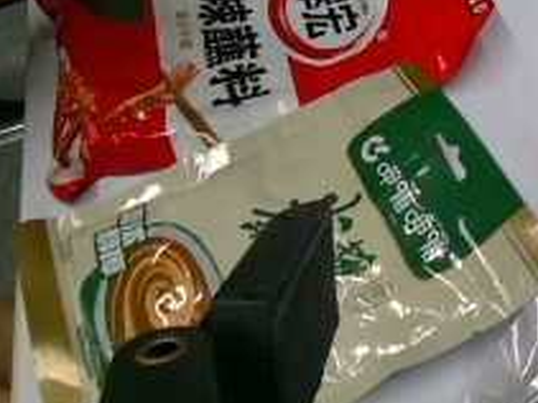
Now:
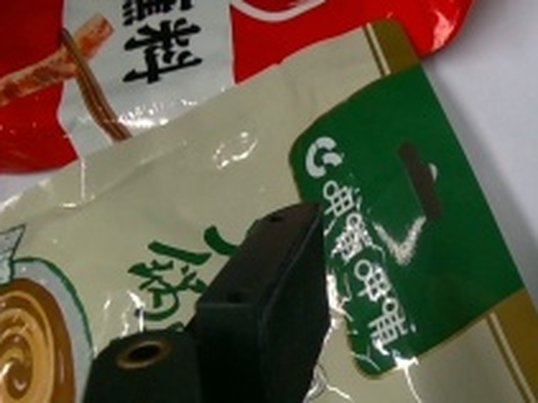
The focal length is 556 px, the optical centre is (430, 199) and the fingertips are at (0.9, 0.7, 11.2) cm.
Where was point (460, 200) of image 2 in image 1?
[478, 166]
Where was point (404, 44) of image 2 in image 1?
[424, 76]
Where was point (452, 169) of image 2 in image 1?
[471, 149]
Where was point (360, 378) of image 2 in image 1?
[416, 283]
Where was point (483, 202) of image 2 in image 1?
[493, 164]
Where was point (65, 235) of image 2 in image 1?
[184, 207]
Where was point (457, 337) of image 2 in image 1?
[481, 246]
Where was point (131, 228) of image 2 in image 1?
[236, 200]
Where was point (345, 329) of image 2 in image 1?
[401, 255]
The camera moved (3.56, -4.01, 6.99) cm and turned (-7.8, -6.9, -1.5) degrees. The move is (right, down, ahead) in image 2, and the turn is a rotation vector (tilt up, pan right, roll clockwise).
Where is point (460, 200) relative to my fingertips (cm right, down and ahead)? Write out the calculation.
Same point in image 1: (478, 166)
Lens distortion: small
With the camera's turn undone = (478, 166) rotated by (7.8, 6.9, 1.5) degrees = (550, 90)
Disparity in y = 90 - 200 = -110 px
Pixels from centre = 90 - 199 = -109 px
Depth = (focal length * move down - pixels from centre * move ahead) / disparity = (556 * (-4.01) - (-109) * 6.99) / (-110) = (-2229.56 - (-761.91)) / (-110) = -1467.65 / (-110) = 13.3 cm
Right of the camera = (x - centre x) * depth / focal length = (460 - 430) * 13.3 / 556 = 0.7 cm
Down from the camera = (y - centre y) * depth / focal length = (200 - 199) * 13.3 / 556 = 0.0 cm
Offset = (right, down, depth) - fingertips = (0.7, 0.0, 13.3) - (0.9, 0.7, 11.2) = (-0.2, -0.7, 2.1) cm
Between the fingers? no
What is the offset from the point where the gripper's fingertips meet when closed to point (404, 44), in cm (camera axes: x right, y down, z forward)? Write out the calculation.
Same point in image 1: (424, 76)
Lens distortion: small
With the camera's turn undone = (424, 76) rotated by (7.8, 6.9, 1.5) degrees = (497, -7)
Disparity in x = 497 - 404 = 93 px
Pixels from centre = 497 - 430 = 67 px
Depth = (focal length * move right - pixels from centre * move ahead) / disparity = (556 * 3.56 - 67 * 6.99) / 93 = (1979.36 - 468.33) / 93 = 1511.03 / 93 = 16.2 cm
Right of the camera = (x - centre x) * depth / focal length = (404 - 430) * 16.2 / 556 = -0.8 cm
Down from the camera = (y - centre y) * depth / focal length = (44 - 199) * 16.2 / 556 = -4.5 cm
Offset = (right, down, depth) - fingertips = (-0.8, -4.5, 16.2) - (0.9, 0.7, 11.2) = (-1.7, -5.2, 5.0) cm
Between the fingers? no
